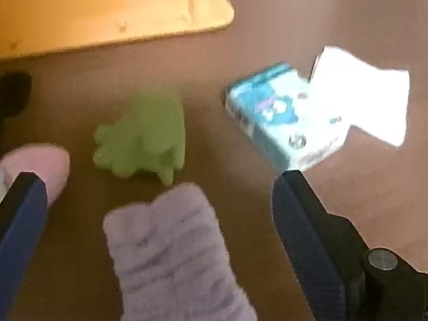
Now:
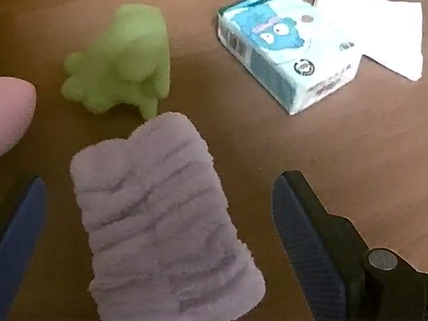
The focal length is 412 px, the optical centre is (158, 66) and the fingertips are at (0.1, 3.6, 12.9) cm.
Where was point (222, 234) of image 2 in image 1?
[224, 281]
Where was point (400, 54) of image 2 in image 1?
[384, 123]
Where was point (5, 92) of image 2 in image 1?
[43, 158]
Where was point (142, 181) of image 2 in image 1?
[163, 238]
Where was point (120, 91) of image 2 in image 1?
[142, 161]
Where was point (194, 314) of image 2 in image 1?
out of view
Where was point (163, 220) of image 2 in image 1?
[178, 269]
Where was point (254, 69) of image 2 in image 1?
[256, 140]
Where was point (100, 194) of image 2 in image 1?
[129, 248]
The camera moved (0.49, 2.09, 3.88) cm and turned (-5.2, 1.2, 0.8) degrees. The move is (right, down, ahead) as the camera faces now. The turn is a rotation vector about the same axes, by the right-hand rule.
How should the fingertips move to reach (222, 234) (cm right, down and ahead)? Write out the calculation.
In image 1: (224, 281)
Lens distortion: too large to triangulate
Depth by eye ≈ 11.8 cm
Right of the camera ≈ 2.0 cm
Down from the camera ≈ 5.1 cm
Offset = (right, down, depth) - fingertips = (2.0, 5.1, 11.8) - (0.1, 3.6, 12.9) = (1.9, 1.5, -1.1) cm
Would closing now pinch that exact spot? maybe
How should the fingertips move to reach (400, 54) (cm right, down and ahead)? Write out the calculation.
In image 1: (384, 123)
Lens distortion: too large to triangulate
Depth by eye ≈ 23.2 cm
Right of the camera ≈ 15.6 cm
Down from the camera ≈ -0.8 cm
Offset = (right, down, depth) - fingertips = (15.6, -0.8, 23.2) - (0.1, 3.6, 12.9) = (15.5, -4.4, 10.3) cm
Would closing now pinch that exact spot? no
